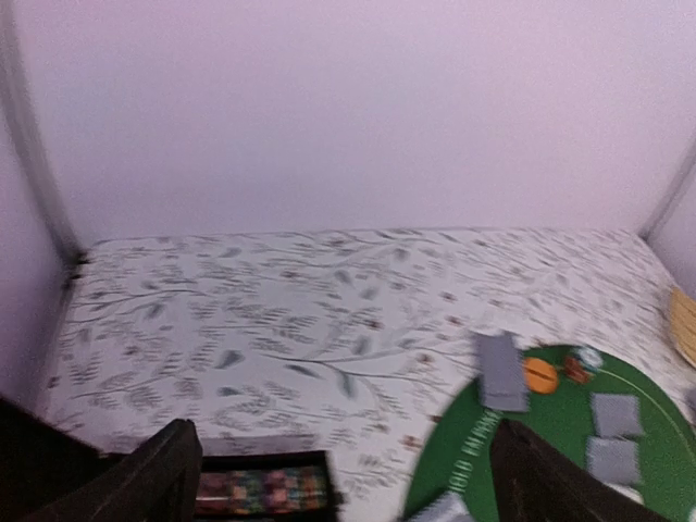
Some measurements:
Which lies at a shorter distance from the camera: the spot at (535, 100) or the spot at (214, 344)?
The spot at (214, 344).

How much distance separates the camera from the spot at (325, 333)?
16.6 inches.

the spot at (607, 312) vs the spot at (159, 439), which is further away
The spot at (607, 312).

